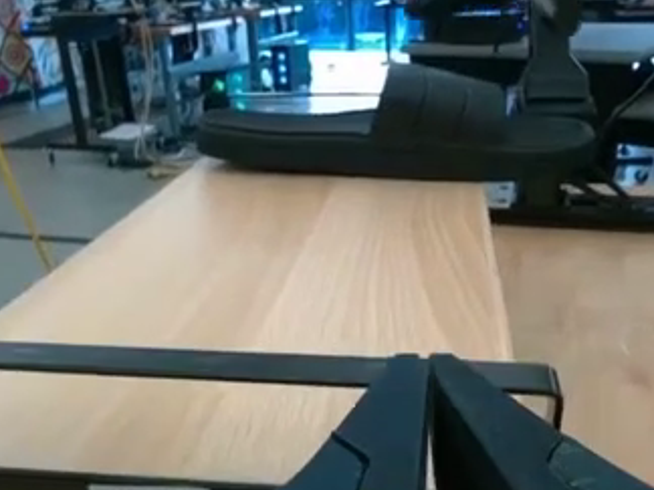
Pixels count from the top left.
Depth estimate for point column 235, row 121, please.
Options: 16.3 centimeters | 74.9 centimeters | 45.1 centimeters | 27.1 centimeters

45.1 centimeters

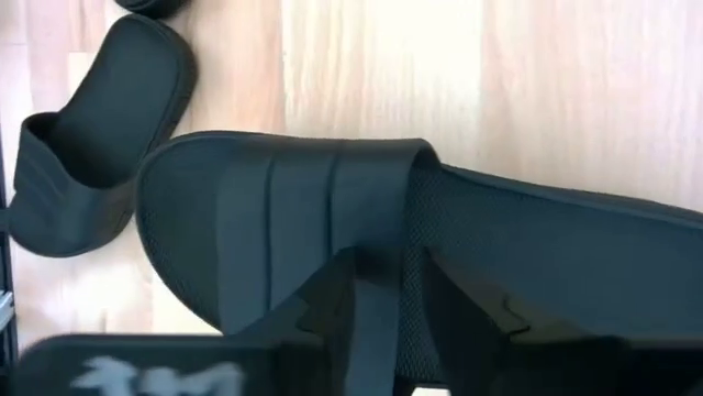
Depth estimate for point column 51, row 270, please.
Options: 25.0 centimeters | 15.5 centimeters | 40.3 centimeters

40.3 centimeters

